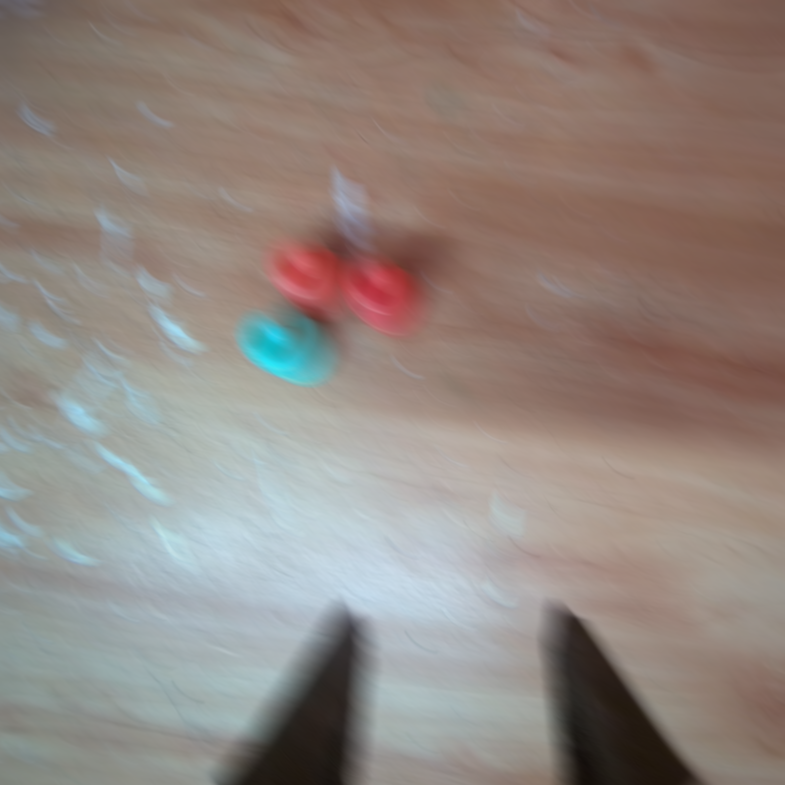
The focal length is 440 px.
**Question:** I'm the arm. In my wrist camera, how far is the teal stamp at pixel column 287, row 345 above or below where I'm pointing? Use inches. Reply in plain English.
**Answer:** Moving 1.1 inches up aligns it.

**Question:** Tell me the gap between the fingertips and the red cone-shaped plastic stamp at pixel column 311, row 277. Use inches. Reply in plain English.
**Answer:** approx 4.7 inches

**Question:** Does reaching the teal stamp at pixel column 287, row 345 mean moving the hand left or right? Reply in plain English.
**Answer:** I'd say left.

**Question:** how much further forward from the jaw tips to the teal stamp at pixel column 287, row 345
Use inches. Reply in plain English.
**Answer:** 3.4 inches along the approach axis.

